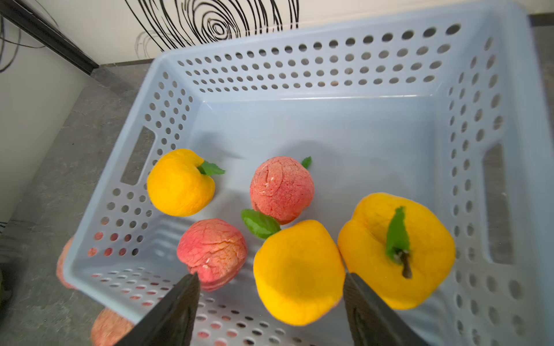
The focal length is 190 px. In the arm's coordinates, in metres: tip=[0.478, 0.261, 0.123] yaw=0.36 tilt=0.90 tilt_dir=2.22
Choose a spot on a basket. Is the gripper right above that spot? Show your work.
Basket: at (406, 97)
Going straight down, the gripper lands at: (291, 276)
Offset right in the image ≈ 0.115 m
Offset up in the image ≈ 0.160 m
Image right, in the arm's axes = (cos(yaw), sin(yaw)) = (cos(0.36), sin(0.36)) = (0.936, 0.352)
Image up, in the arm's axes = (-sin(yaw), cos(yaw)) = (-0.352, 0.936)
Move = offset right × image right + offset up × image up = 0.115 × (0.936, 0.352) + 0.160 × (-0.352, 0.936) = (0.051, 0.190) m
Goal = tip + move = (0.478, 0.261) + (0.051, 0.190) = (0.529, 0.451) m
Distance to move = √(0.051² + 0.190²) = 0.197 m
Lined up (within 0.02 m)? 0.197 ≥ 0.02, so no
